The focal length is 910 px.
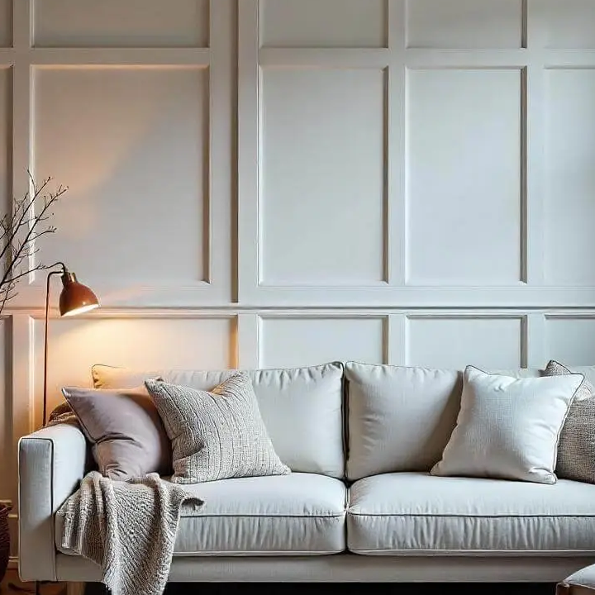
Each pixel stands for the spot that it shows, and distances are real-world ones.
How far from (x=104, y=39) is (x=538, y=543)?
2.73 meters

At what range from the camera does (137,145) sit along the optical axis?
13.1 ft

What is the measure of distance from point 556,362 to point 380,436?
0.79 metres

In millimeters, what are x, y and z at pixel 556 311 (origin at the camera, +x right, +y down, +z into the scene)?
(1126, 59, 3905)

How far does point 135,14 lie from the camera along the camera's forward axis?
4.00m

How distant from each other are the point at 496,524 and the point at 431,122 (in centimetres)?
178

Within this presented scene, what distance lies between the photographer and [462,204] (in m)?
3.95

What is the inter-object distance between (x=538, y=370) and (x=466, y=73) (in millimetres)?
1326

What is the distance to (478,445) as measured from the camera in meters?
3.29

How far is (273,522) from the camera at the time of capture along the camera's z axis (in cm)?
306

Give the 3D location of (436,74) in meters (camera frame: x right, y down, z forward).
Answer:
(0.61, -0.97, 3.94)

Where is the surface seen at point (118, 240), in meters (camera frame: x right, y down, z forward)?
(-0.78, -0.25, 4.01)

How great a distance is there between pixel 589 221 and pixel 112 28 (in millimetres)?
2247

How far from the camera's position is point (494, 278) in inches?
155

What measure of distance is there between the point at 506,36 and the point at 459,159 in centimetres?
57

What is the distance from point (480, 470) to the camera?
3275 millimetres

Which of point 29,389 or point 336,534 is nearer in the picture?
point 336,534

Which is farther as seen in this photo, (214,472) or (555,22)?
(555,22)

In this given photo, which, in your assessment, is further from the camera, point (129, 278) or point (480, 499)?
point (129, 278)

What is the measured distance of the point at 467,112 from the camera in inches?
155

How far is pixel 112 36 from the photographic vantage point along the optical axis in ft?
13.1
